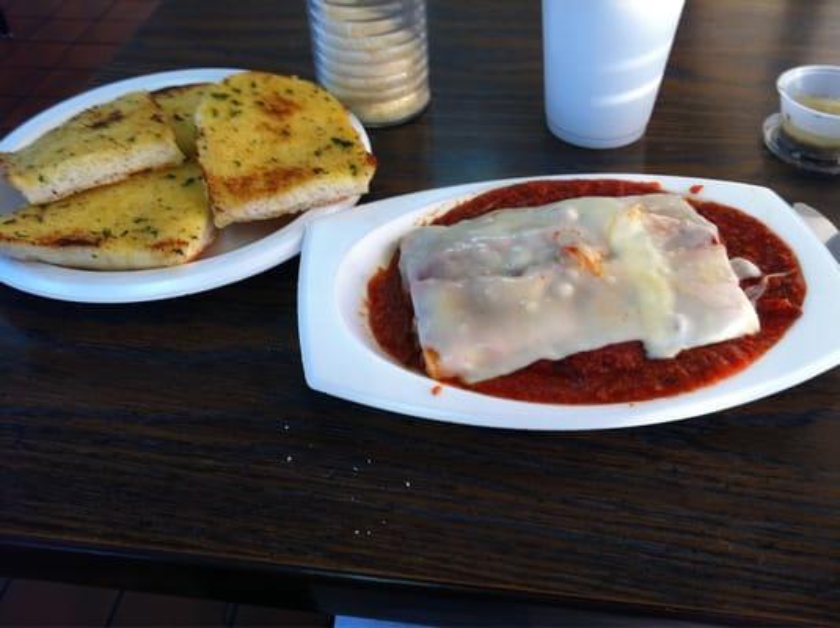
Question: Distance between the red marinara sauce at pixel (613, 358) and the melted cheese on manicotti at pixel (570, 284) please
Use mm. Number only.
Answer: 36

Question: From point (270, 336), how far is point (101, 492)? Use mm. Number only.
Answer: 102

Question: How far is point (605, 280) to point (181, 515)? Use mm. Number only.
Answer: 194

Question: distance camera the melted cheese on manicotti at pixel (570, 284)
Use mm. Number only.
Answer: 486

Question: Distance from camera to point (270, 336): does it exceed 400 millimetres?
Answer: yes

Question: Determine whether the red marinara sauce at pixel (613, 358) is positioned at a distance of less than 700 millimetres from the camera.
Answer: yes

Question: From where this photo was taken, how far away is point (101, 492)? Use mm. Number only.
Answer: 460

